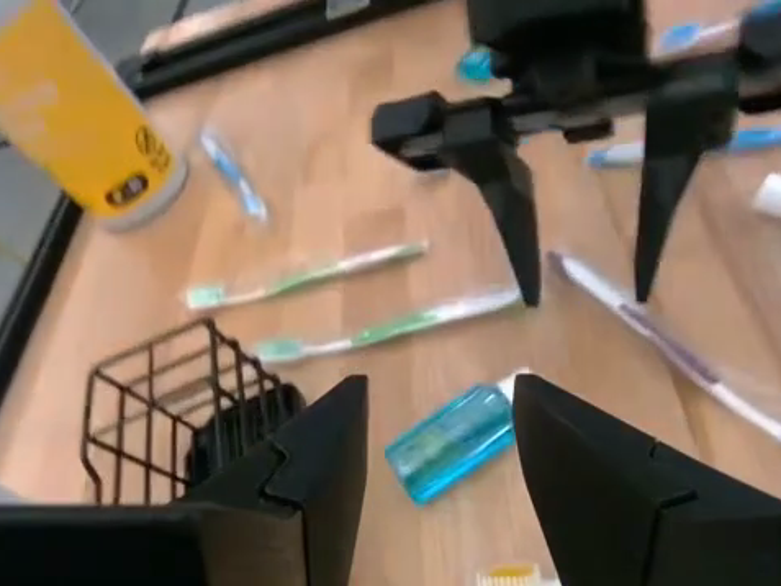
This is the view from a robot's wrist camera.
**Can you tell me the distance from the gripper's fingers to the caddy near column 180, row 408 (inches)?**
About 12.1 inches straight-line.

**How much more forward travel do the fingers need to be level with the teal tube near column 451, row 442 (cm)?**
Close to 13.6 centimetres.

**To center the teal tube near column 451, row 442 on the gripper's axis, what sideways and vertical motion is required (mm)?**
It's 21 millimetres right and 108 millimetres down in the gripper's frame.

